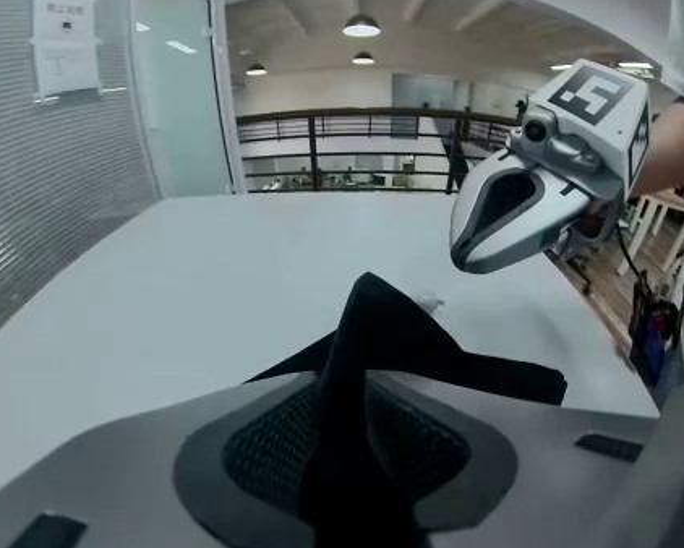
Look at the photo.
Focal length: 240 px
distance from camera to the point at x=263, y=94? 426.5 cm
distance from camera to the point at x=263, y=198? 66.2 cm
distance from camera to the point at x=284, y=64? 390.7 cm
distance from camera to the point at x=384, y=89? 439.5 cm
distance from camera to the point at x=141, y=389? 21.4 cm
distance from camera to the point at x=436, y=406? 6.9 cm
